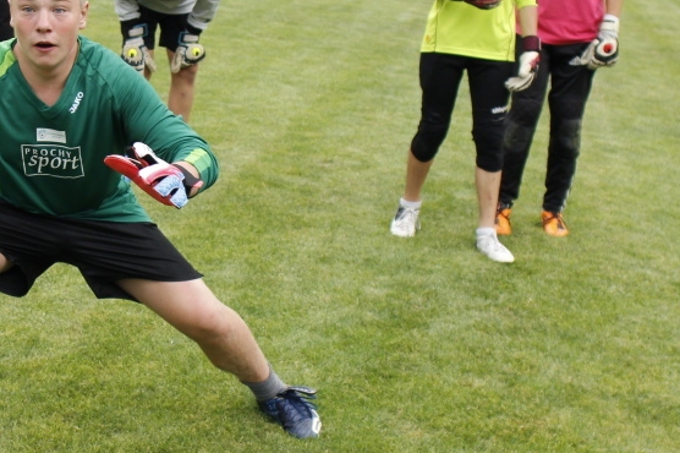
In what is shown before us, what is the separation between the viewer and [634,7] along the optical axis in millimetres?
17948

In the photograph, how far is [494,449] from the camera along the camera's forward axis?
4137 mm

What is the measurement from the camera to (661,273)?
632 cm

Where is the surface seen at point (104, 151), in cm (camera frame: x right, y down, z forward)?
(-74, -24, 362)

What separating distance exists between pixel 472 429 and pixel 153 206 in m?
2.79

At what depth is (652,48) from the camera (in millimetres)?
14154

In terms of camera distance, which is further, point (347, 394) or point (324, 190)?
point (324, 190)

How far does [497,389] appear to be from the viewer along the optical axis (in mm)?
4644

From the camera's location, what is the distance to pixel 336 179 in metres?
7.46

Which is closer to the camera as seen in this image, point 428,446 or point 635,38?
point 428,446

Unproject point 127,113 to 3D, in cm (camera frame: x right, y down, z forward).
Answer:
(-66, -35, 356)

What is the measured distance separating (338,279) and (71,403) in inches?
74.5

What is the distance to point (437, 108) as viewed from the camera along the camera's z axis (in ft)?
20.3

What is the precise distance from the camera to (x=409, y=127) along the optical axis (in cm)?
907

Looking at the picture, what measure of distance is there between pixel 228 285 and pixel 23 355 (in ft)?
3.99

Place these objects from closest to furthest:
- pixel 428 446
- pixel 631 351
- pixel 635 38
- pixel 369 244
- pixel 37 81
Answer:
1. pixel 37 81
2. pixel 428 446
3. pixel 631 351
4. pixel 369 244
5. pixel 635 38

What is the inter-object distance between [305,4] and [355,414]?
11.3m

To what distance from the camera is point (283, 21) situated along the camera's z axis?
1336cm

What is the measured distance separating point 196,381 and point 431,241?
7.78 ft

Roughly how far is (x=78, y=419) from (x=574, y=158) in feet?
12.3

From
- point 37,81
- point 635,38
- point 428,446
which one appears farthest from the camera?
point 635,38

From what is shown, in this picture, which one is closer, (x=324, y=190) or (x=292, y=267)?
(x=292, y=267)

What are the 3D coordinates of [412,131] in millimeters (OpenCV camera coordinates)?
(539, -718, 8949)
